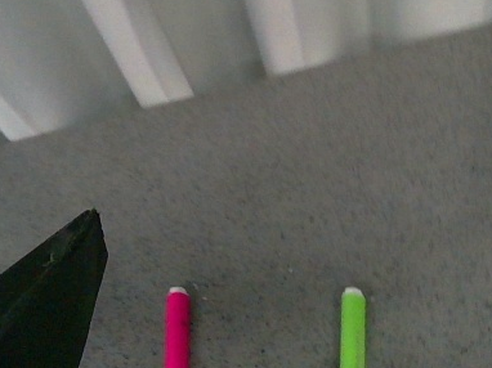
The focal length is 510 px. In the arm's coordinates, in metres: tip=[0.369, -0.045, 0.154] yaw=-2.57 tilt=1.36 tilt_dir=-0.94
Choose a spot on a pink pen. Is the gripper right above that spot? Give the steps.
Pink pen: pixel (175, 350)
Spot straight below the gripper: below the image
Error right in the image ≈ -0.127 m
Error up in the image ≈ 0.084 m
Image right, in the arm's axes = (cos(yaw), sin(yaw)) = (cos(-2.57), sin(-2.57)) = (-0.841, -0.541)
Image up, in the arm's axes = (-sin(yaw), cos(yaw)) = (0.541, -0.841)
Move = error right × image right + error up × image up = -0.127 × (-0.841, -0.541) + 0.084 × (0.541, -0.841) = (0.152, -0.002) m
New position = tip + move = (0.369, -0.045) + (0.152, -0.002) = (0.521, -0.047) m
Distance to move = √(0.152² + (-0.002)²) = 0.152 m
Lined up (within 0.02 m)? 0.152 ≥ 0.02, so no
